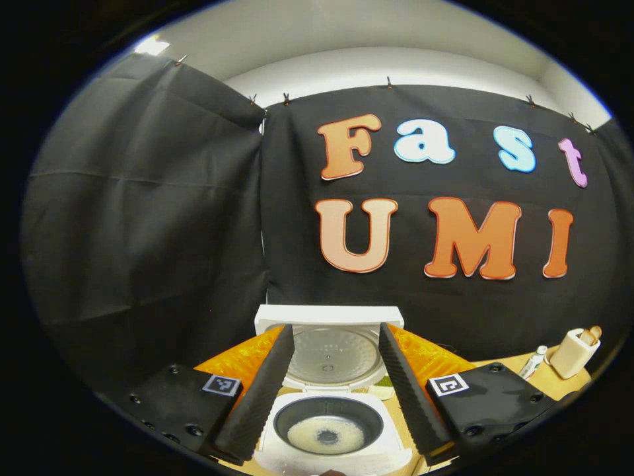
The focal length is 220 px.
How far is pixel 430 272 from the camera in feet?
2.197

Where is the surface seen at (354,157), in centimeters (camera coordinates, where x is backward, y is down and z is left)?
(-82.2, -38.5, -15.4)

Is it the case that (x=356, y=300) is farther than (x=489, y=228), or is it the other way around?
(x=356, y=300)

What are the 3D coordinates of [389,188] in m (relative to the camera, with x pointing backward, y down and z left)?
(-0.745, -0.213, -0.273)

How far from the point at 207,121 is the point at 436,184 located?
0.987m

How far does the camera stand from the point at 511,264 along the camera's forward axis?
1.698 feet

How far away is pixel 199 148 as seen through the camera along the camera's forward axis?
0.682 m

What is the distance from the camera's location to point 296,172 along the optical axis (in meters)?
0.991

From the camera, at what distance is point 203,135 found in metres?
0.696

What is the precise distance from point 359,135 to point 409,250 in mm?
592

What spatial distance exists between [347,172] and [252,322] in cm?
88.1

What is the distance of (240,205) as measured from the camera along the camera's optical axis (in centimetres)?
90.7

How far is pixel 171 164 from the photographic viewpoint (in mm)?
561

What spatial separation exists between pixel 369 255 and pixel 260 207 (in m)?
0.614

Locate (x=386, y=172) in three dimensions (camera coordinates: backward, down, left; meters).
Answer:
(-0.754, -0.290, -0.267)

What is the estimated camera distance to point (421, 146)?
69.1cm

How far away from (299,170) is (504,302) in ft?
3.676

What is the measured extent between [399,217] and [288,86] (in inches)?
48.61

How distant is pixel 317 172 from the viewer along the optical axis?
35.91 inches

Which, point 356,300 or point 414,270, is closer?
point 414,270
